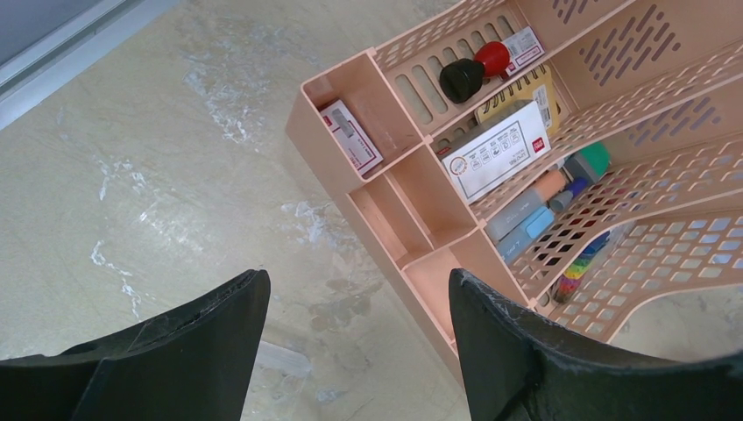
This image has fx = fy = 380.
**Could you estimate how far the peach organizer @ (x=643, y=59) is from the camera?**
37.0 centimeters

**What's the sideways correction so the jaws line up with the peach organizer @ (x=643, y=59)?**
right: 27.3 centimeters

